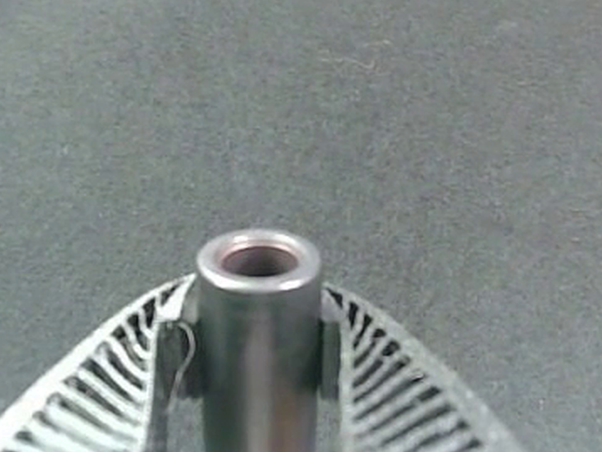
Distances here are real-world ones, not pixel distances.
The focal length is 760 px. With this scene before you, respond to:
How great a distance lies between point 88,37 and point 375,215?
5.22 inches

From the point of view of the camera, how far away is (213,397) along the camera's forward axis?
0.12 m

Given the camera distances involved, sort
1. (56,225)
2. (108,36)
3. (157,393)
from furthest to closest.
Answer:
(108,36), (56,225), (157,393)

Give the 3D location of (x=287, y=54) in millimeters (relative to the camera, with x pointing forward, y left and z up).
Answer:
(300, 5, 68)

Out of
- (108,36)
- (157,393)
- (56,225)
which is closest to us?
(157,393)

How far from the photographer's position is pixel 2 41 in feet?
0.94

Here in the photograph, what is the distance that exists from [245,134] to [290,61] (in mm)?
44

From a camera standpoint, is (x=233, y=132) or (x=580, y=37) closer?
(x=233, y=132)

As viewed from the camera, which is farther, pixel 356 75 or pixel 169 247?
pixel 356 75

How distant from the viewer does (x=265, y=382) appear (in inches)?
4.74

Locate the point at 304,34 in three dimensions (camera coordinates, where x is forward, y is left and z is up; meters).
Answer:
(0.308, -0.001, 0.078)

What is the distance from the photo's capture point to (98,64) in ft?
0.93

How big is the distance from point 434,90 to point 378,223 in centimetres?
7.1

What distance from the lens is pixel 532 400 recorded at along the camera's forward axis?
0.23 metres

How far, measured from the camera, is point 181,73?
0.942ft

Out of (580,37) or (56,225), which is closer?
(56,225)

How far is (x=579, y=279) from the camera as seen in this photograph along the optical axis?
0.826ft

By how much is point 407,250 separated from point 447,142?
0.173 ft

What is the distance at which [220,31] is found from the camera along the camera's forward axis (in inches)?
11.97

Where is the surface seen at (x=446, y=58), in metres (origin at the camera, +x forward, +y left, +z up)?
(0.309, -0.059, 0.068)

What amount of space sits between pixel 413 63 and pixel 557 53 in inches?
2.49

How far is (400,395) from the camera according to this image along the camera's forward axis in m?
0.10
